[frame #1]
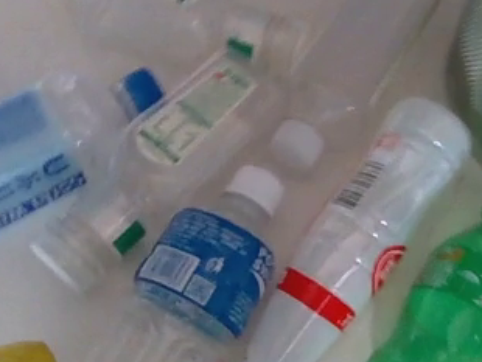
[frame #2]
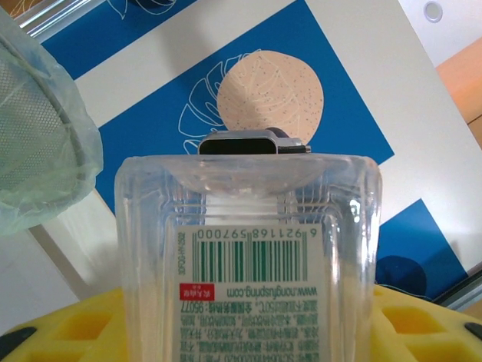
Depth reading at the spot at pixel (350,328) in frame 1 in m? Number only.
0.355
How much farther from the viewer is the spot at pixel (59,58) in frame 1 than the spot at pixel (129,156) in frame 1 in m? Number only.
0.096
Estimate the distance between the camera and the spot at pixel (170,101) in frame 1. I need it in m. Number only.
0.361
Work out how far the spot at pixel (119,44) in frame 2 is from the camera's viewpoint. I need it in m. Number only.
0.637
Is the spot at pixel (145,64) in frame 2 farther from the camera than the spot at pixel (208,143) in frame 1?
Yes.
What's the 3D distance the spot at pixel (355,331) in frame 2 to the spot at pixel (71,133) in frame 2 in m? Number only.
0.332
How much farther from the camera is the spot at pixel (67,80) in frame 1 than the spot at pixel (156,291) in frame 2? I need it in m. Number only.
0.316
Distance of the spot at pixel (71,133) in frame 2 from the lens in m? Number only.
0.314
